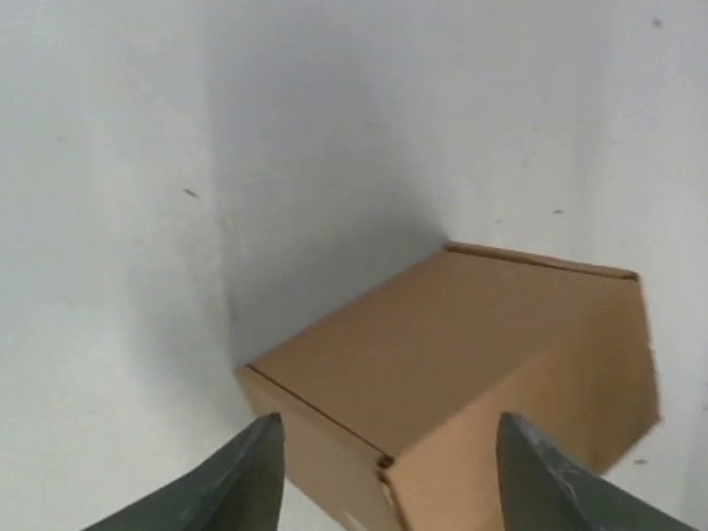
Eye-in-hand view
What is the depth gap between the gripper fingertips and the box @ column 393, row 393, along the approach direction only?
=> 3.8cm
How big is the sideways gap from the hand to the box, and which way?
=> right: 0.1cm
